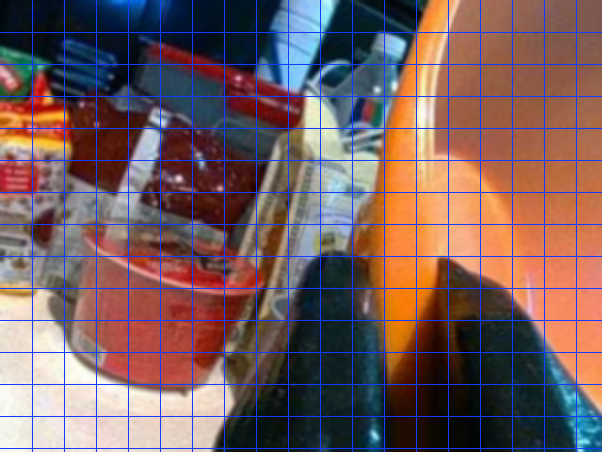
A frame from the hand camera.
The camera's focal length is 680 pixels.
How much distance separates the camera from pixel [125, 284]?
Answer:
43.7 centimeters.
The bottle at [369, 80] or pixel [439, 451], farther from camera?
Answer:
The bottle at [369, 80].
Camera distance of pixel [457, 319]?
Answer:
7.5 centimeters.
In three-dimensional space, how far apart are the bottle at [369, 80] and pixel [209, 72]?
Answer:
14.5 centimeters.
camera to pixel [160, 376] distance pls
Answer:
45.8 centimeters.
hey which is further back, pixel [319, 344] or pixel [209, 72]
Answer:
Pixel [209, 72].
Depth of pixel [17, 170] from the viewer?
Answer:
48.7 centimeters.
